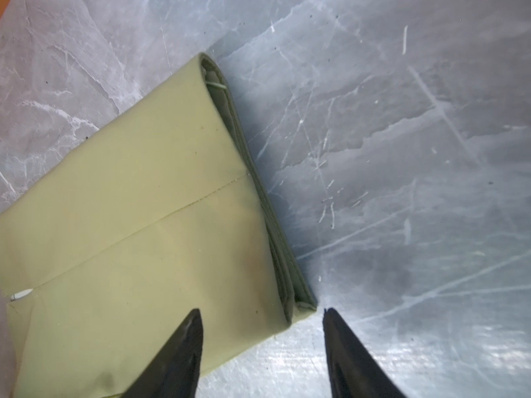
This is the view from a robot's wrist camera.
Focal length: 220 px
i need the depth for the cloth located at (x=142, y=235)
Answer in inches. Digits only.

6

Is my end effector aligned on the cloth located at (x=142, y=235) inside 2 inches? Return a boolean.

False

